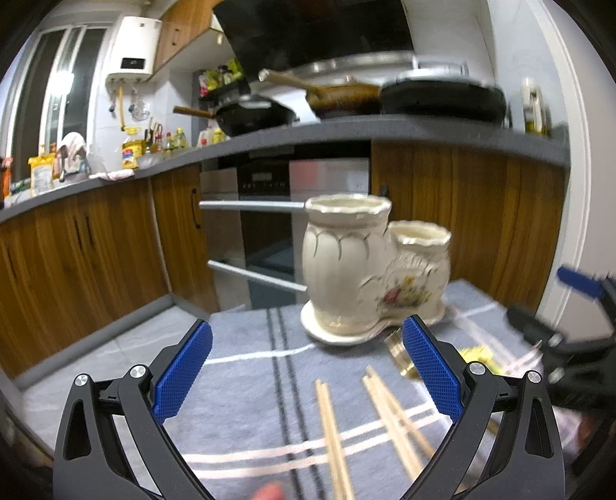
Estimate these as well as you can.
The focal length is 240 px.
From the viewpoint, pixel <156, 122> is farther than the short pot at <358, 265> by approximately 96.2 cm.
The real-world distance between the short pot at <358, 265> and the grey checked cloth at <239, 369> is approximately 15.6 cm.
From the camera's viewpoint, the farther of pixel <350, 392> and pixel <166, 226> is pixel <166, 226>.
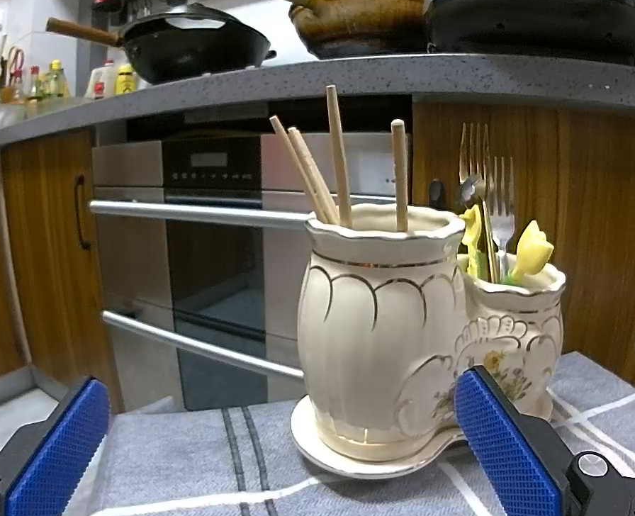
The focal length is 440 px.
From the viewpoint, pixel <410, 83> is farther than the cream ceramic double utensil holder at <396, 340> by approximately 23.4 cm.
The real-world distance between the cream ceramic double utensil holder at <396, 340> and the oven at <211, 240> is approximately 48.4 cm.
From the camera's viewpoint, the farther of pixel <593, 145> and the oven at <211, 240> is the oven at <211, 240>.
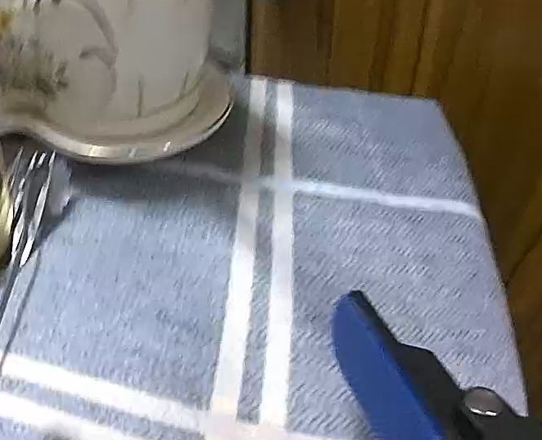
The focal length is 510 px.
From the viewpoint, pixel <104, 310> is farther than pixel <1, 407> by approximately 3.4 cm.
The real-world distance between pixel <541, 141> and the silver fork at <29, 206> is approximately 30.9 cm.
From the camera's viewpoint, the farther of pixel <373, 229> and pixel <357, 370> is pixel <373, 229>.
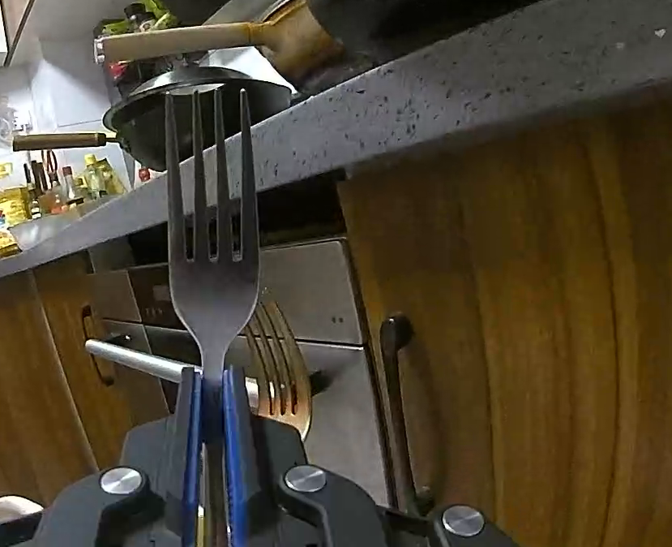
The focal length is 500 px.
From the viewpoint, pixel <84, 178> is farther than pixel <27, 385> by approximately 33.2 cm.
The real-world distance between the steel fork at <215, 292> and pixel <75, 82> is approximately 168.9 cm.
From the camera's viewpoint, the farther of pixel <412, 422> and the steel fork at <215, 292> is pixel <412, 422>.
